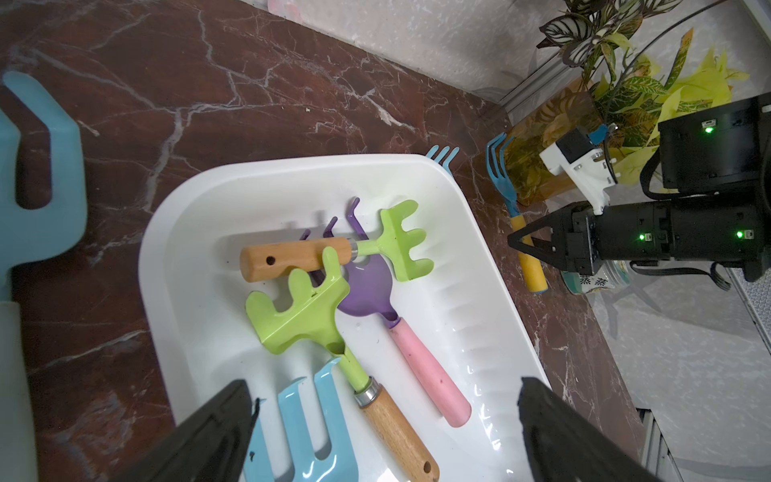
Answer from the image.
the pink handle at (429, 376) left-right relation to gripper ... Right
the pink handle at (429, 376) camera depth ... 23.7 cm
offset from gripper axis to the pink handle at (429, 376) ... Right 4.0 cm, down 11.9 cm
